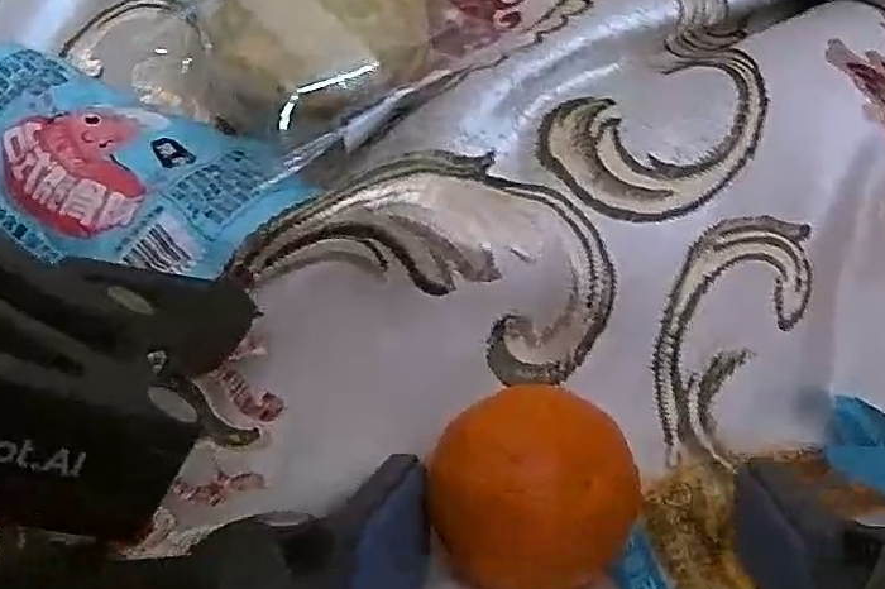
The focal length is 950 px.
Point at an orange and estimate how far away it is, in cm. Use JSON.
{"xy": [532, 474], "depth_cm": 14.9}
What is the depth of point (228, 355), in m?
0.158
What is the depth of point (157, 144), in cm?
18.4
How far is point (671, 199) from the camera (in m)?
0.203
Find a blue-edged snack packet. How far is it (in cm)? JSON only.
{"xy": [34, 149], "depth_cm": 17.4}
